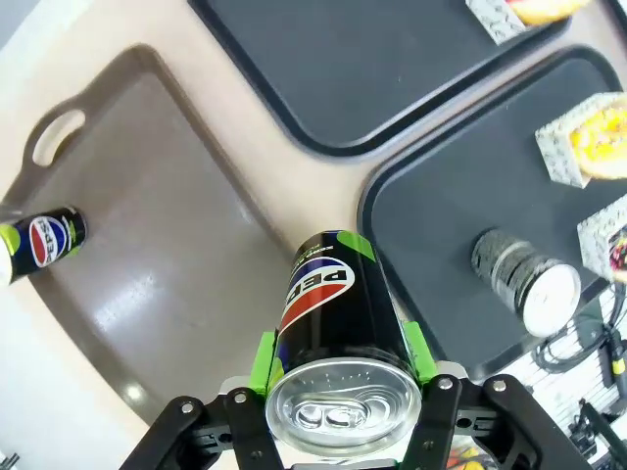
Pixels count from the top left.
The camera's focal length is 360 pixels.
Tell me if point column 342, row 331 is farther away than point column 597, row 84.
no
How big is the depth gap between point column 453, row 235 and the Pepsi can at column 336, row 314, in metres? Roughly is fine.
by 0.20 metres
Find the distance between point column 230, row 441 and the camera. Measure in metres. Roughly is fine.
Its depth is about 0.09 metres.
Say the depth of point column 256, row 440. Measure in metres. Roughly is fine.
Depth: 0.08 metres.
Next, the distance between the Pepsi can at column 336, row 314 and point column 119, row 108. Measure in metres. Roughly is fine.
approx 0.30 metres
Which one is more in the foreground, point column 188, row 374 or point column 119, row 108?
Point column 119, row 108 is in front.
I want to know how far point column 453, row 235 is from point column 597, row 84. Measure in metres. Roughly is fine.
Straight line: 0.24 metres.
